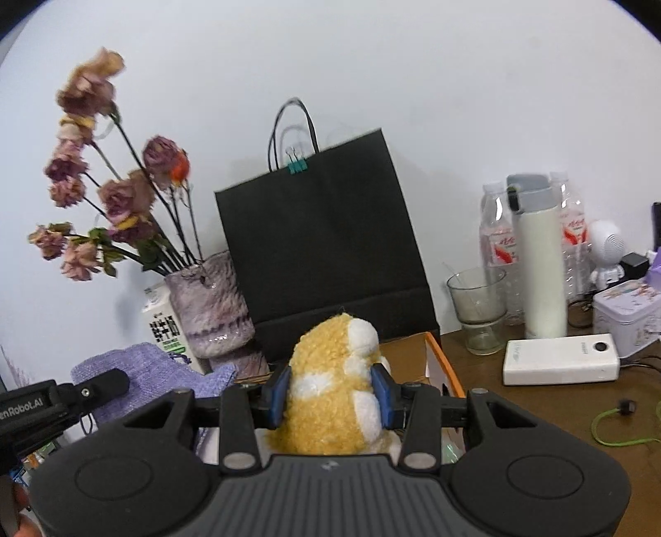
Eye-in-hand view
Could you estimate how far the purple cloth at [141, 378] is from the camera?
Options: 4.3 inches | 7.4 inches
7.4 inches
Let me know the depth of the black paper bag at [322, 248].
Options: 21.9 inches | 15.6 inches
15.6 inches
The white power bank at [562, 359] and the purple cloth at [141, 378]: distance?
Options: 3.2 inches | 5.5 inches | 16.2 inches | 9.5 inches
16.2 inches
What distance is the white power bank at [562, 359] from the camera at?
Options: 10.7 inches | 5.9 inches
10.7 inches
Farther one, the spot at pixel [452, 267] or the white thermos at [537, 264]?
Options: the white thermos at [537, 264] | the spot at pixel [452, 267]
the spot at pixel [452, 267]
the depth at the spot at pixel [516, 292]?
Options: 15.4 inches | 10.4 inches
15.4 inches
Please tell me the depth of the spot at pixel [265, 234] as seen from the camera.
Options: 25.3 inches | 10.1 inches | 6.3 inches | 16.0 inches
16.0 inches
